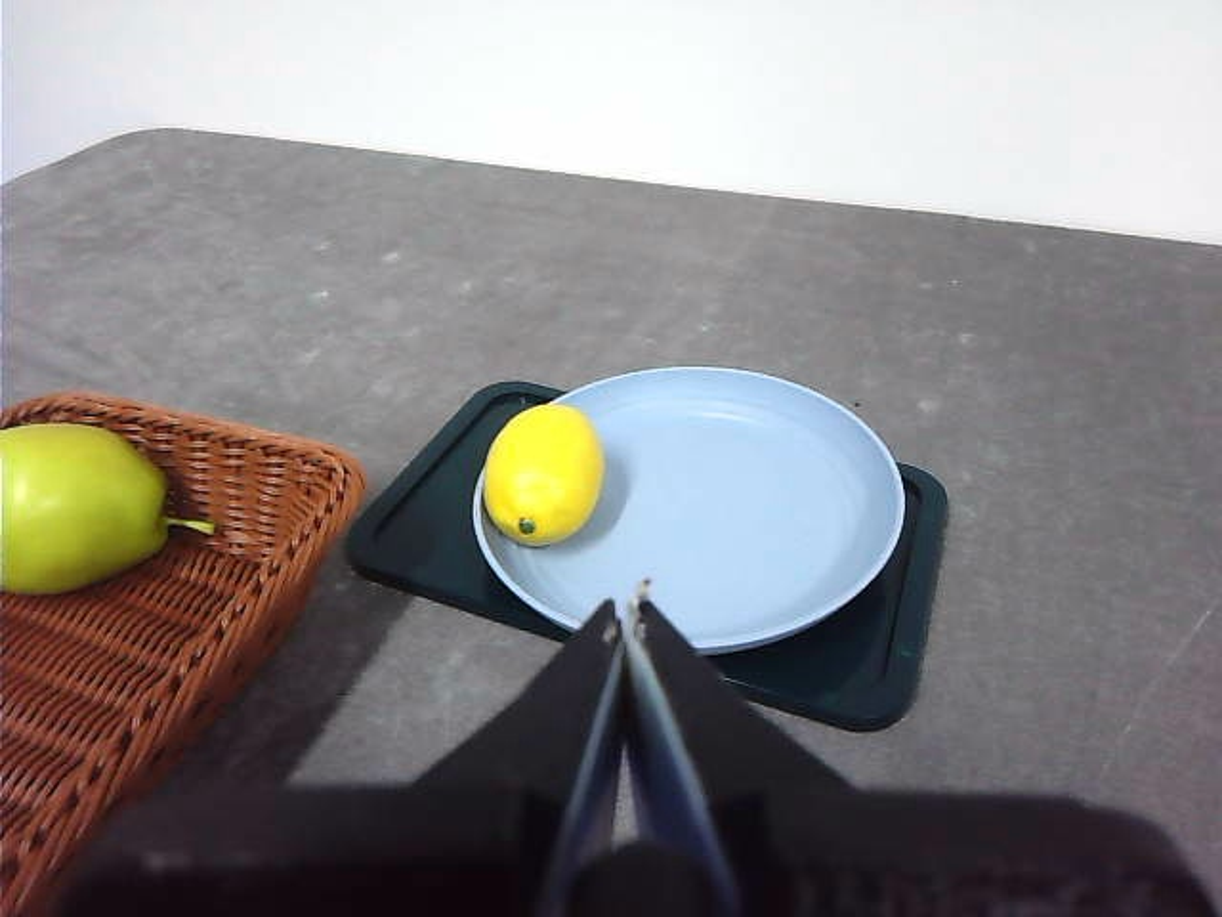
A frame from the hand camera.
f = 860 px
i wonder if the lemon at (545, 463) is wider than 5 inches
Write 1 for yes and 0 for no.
0
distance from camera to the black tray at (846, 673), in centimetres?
About 35.0 centimetres from the camera.
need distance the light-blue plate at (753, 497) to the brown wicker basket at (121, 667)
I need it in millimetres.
I'd say 287 millimetres.
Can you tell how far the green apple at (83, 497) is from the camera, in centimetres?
Approximately 35.7 centimetres.
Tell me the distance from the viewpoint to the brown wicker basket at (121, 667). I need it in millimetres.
Its depth is about 355 millimetres.
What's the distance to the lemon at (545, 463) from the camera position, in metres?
Its depth is about 0.379 metres.
